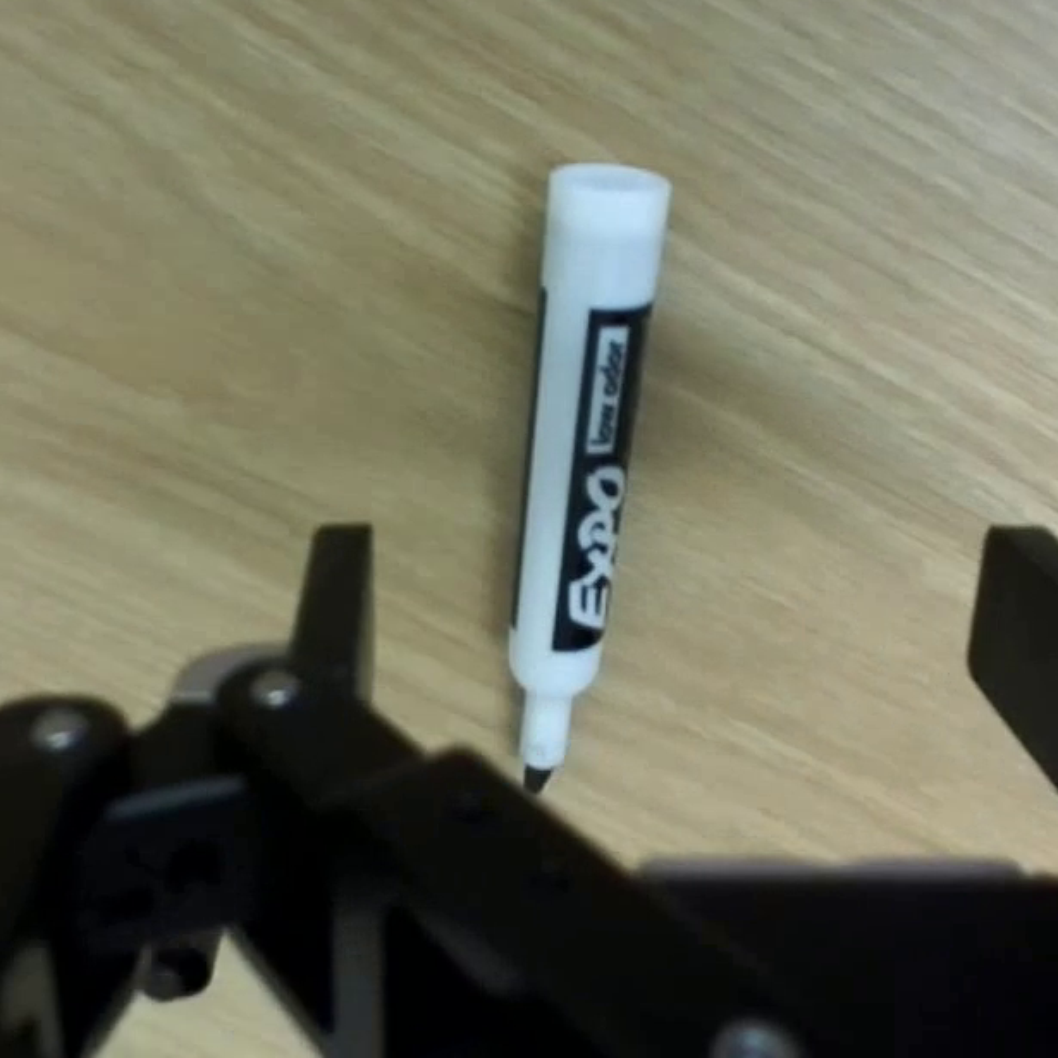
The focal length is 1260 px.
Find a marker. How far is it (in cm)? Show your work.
Position in the image: (577, 472)
Endpoints: (525, 472), (624, 482)
Size in pixels = √((624 - 525)² + (482 - 472)²) = 100 px
True size ≈ 1.7 cm
Depth = focal length · true size / size in pixels = 1260 · 1.7 / 100 = 21.4 cm
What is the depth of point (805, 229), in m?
0.201
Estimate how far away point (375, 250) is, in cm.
20.9
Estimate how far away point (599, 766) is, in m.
0.248
